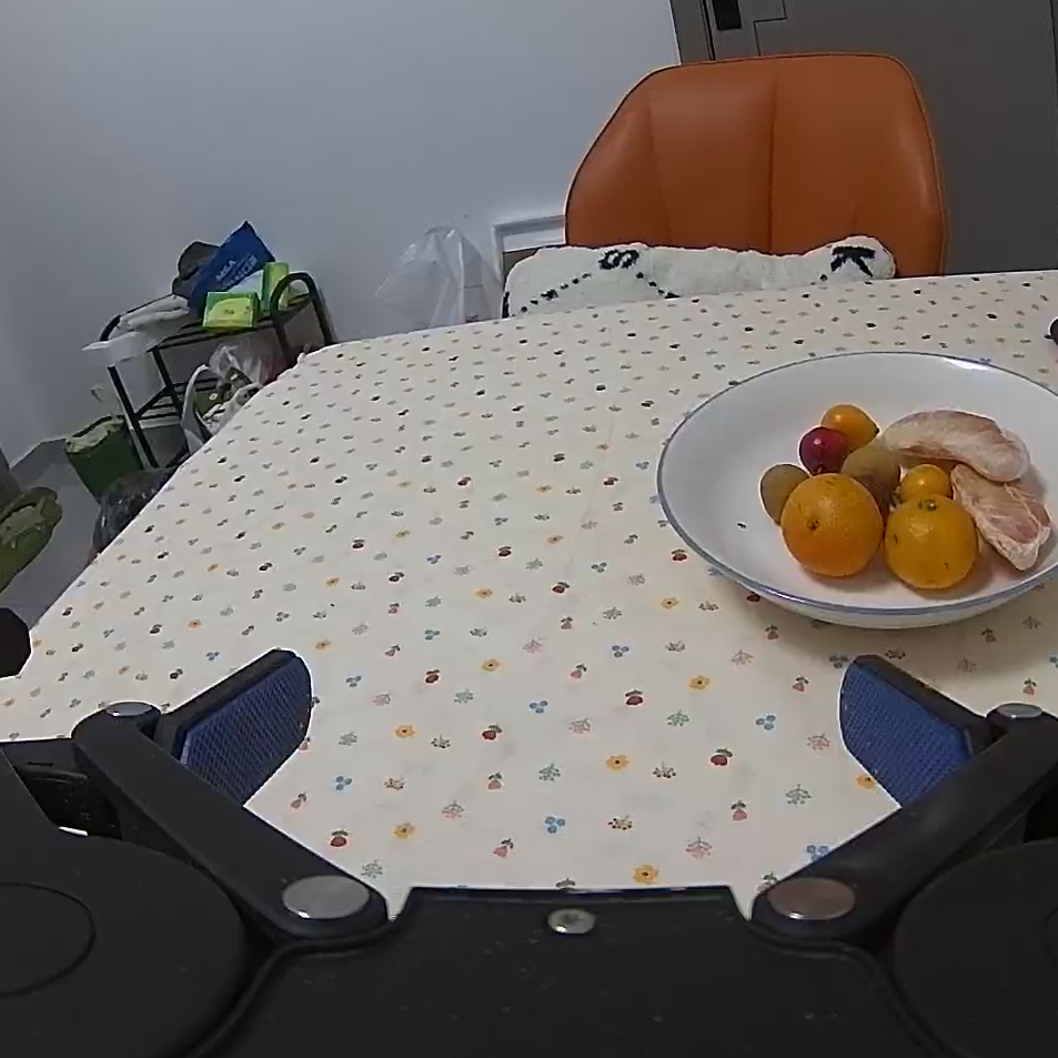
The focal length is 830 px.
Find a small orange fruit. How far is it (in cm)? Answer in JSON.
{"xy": [827, 516], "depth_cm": 31.9}
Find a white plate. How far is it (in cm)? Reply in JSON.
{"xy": [742, 432], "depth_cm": 41.8}
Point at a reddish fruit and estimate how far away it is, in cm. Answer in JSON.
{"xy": [822, 446], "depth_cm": 39.3}
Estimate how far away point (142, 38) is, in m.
1.778
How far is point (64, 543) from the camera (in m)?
2.073
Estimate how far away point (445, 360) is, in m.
0.650
